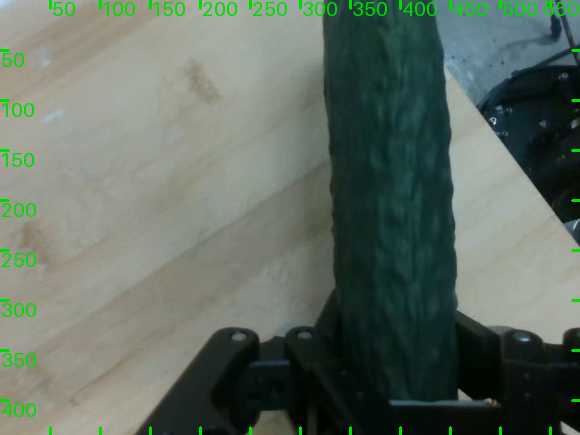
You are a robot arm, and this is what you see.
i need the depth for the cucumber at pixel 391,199 137 mm
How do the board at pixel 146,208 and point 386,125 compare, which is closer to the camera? point 386,125
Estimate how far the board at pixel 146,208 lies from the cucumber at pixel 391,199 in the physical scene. 131 mm
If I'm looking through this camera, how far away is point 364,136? 141 mm
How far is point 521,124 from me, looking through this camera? 656 mm
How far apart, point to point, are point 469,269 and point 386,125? 116 mm
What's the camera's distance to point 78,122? 240 mm
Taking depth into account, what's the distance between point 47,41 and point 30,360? 138 mm
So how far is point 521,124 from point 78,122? 558 mm
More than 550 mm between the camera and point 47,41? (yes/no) no
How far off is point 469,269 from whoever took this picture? 233 mm
